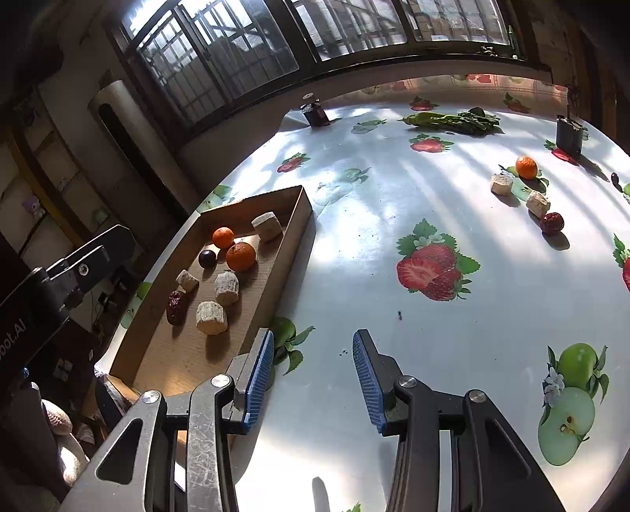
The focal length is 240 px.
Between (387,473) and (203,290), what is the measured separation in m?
0.278

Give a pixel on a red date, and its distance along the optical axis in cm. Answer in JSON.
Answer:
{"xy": [176, 307], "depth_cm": 25.7}

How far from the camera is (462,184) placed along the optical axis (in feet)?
0.770

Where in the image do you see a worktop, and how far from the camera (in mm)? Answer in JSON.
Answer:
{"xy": [354, 221], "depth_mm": 264}

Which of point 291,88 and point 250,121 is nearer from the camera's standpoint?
point 291,88

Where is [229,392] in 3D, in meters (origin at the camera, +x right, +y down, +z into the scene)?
(-0.028, 0.042, 0.073)

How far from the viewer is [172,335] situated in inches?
10.10

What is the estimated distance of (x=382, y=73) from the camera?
85.8cm

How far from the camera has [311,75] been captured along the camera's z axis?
1.070 meters

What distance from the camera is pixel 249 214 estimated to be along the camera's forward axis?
34.0 centimetres

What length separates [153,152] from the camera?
1406 mm

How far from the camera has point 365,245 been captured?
0.766ft

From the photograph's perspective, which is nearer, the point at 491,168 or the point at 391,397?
the point at 391,397

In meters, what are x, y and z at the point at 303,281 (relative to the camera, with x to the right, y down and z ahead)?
(-0.008, 0.009, 0.237)

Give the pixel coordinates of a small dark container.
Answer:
[569, 136]

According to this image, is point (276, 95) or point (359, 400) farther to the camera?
point (276, 95)

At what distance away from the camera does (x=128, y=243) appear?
0.096 meters

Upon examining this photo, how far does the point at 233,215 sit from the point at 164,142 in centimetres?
190.3

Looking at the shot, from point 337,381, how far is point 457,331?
94mm

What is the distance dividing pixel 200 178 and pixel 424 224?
2095 mm
